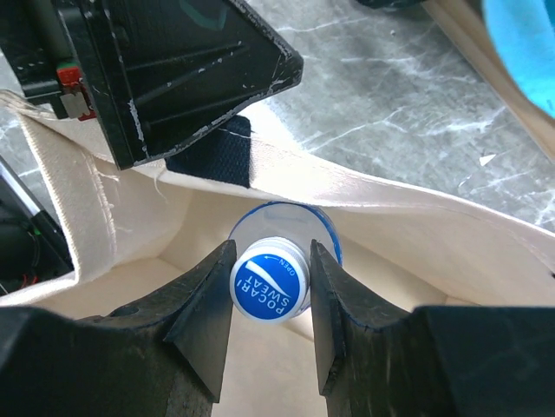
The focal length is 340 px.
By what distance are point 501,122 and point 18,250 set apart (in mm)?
538

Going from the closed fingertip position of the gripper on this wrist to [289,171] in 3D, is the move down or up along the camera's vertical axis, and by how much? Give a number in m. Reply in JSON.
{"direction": "up", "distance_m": 0.033}

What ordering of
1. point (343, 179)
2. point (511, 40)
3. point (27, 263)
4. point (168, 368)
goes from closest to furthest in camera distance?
point (168, 368), point (343, 179), point (511, 40), point (27, 263)

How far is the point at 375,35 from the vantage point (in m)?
0.384

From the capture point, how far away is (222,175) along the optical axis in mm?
150

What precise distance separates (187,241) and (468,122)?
344mm

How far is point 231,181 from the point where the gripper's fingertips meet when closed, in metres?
0.035

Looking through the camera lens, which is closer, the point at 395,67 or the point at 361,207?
the point at 361,207

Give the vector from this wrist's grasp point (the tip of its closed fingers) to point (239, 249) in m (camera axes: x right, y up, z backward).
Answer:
(-0.014, -0.001, -0.001)

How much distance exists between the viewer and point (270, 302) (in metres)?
0.124

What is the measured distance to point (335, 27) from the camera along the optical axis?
385mm

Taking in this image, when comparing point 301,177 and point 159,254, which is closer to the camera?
point 301,177

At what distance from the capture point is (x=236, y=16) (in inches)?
4.45

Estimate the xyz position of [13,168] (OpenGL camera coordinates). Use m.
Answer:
(-0.309, 0.043, -0.384)

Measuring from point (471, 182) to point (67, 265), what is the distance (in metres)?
0.463

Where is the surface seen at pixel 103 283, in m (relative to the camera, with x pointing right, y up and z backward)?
(-0.142, -0.060, -0.265)

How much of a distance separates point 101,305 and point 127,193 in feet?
0.386

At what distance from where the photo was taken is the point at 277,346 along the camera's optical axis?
0.351 m

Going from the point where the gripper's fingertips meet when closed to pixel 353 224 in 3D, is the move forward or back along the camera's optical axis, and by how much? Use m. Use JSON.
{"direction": "forward", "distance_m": 0.192}

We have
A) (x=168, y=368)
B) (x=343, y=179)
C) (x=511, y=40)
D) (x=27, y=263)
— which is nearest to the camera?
(x=168, y=368)

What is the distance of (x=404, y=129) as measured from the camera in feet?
1.259

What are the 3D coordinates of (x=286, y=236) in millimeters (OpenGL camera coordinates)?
(1, -13, -148)

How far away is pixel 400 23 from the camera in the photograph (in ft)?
1.260

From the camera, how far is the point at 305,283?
12.4cm

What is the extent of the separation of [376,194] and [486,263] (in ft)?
0.391

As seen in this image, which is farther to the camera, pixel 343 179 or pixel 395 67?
pixel 395 67

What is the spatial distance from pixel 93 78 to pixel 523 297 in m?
0.255
